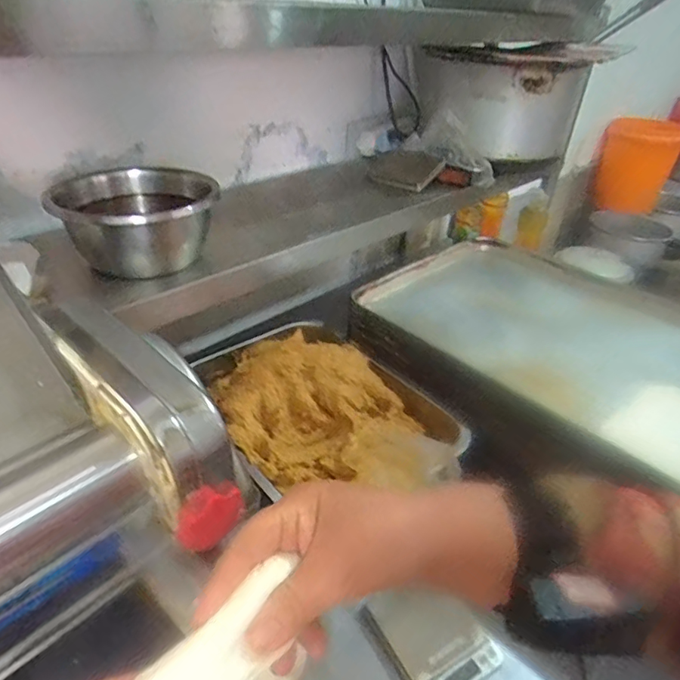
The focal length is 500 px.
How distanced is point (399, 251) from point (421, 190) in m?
0.378

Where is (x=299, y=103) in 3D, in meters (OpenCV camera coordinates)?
(-0.076, -0.448, 0.938)

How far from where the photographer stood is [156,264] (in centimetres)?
61.4

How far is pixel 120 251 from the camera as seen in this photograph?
56.7 cm

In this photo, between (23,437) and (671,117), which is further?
(671,117)

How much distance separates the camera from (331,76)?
0.952 m

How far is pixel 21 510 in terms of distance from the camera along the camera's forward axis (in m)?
0.322

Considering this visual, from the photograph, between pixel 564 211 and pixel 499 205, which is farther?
pixel 564 211

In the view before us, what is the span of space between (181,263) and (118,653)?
0.459 m

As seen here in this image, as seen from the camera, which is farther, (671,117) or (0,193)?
(671,117)

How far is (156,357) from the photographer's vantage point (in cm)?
37.2

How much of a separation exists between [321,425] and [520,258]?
0.581 meters

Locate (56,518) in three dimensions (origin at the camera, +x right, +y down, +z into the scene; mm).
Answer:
(-190, 119, 332)

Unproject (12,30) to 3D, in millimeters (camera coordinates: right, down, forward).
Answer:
(-399, -377, 605)

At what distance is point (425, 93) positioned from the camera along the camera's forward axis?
1091 mm

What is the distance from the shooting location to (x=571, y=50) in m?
0.933

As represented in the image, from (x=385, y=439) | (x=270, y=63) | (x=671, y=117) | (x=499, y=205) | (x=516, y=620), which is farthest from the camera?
(x=671, y=117)

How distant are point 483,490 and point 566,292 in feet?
2.410

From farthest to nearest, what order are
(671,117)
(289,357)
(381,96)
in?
(671,117)
(381,96)
(289,357)

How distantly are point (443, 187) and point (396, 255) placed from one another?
1.196 ft

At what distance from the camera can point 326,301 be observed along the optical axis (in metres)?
1.254

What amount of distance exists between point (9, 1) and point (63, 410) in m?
0.540

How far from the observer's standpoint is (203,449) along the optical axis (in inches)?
12.84
